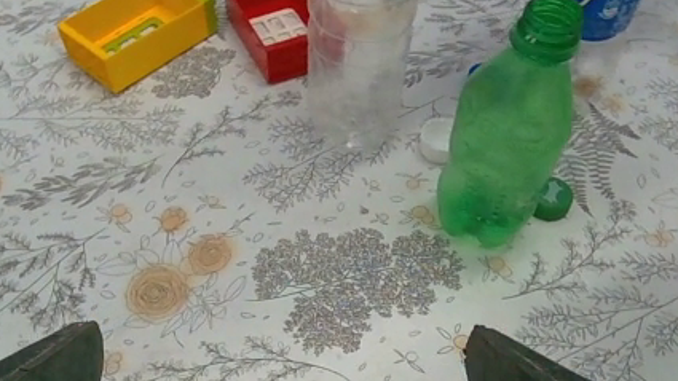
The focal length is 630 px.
### If I pad the canvas so the green plastic screw cap at 560,208 ends up centred, which side needs the extra padding, left or right?
right

### Turning the picture 90 degrees clockwise into portrait, which half would hold the green plastic screw cap at 560,208, the bottom or top?
bottom

